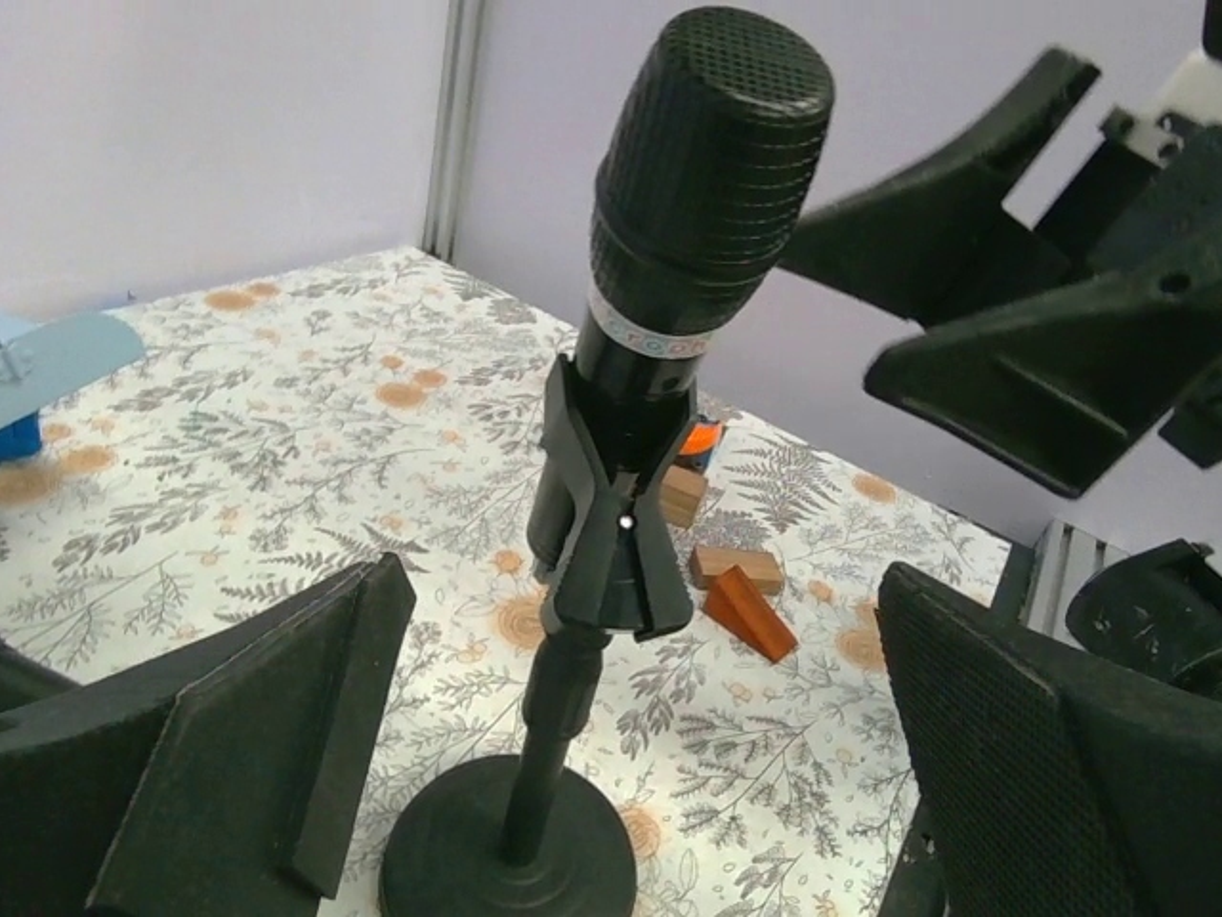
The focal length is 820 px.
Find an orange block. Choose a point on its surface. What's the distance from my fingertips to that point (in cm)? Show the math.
Where the fingertips would meet: at (633, 571), depth ≈ 14.9 cm
Orange block: at (739, 610), depth ≈ 52.2 cm
Ahead = object depth - fingertip depth = 52.2 - 14.9 = 37.3 cm
Right of the fingertips ≈ 6.2 cm
Down from the fingertips ≈ 7.2 cm
Straight-line distance = √(ahead² + right² + down²) = √(37.3² + 6.2² + 7.2²) = 38.5 cm
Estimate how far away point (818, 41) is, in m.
0.71
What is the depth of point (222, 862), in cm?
8.8
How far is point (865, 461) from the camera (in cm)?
82.0
